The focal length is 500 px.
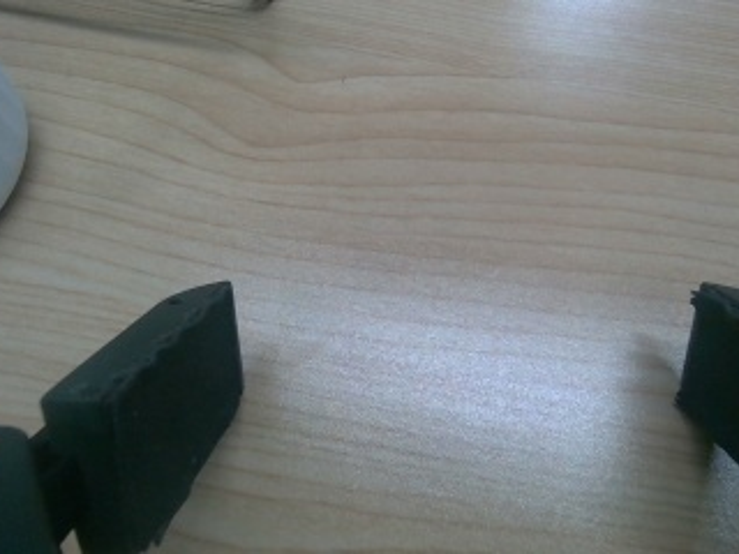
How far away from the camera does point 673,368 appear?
9.7cm

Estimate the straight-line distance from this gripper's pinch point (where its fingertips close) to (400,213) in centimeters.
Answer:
2.6

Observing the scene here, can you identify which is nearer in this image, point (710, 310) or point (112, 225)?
point (710, 310)

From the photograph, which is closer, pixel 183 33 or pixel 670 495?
pixel 670 495

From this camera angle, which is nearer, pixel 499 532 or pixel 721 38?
pixel 499 532

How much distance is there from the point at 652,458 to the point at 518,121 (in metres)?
0.087

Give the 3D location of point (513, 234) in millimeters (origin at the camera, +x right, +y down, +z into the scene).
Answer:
(34, -10, 115)

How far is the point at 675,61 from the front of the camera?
137 millimetres

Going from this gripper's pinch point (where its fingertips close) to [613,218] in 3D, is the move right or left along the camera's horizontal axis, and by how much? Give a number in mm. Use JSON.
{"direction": "right", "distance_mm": 39}

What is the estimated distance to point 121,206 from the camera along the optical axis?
0.418ft

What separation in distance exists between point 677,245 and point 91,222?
0.454 ft

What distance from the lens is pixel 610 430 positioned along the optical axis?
0.093 m

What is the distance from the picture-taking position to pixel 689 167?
0.392ft

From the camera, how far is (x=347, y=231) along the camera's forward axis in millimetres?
119

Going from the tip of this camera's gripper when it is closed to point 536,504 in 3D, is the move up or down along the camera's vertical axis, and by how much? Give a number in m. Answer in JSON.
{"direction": "down", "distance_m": 0.035}

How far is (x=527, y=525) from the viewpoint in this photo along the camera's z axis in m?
0.087

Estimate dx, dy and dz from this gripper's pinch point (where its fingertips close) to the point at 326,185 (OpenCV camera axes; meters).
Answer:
(-0.030, -0.029, 0.015)

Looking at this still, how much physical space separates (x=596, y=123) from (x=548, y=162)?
0.020 meters

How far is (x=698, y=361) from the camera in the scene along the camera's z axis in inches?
3.03

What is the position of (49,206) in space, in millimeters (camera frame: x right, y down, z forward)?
(-77, -17, 129)

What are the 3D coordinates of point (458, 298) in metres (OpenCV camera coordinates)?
(0.020, 0.005, 0.109)

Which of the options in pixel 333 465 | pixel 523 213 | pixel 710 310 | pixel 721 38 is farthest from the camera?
pixel 721 38

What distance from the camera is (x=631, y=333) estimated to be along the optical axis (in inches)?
3.99

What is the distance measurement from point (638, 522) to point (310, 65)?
0.138 metres

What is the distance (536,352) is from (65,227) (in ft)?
0.370

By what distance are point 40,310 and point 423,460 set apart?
89mm

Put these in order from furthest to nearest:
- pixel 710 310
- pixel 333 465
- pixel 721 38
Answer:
1. pixel 721 38
2. pixel 333 465
3. pixel 710 310
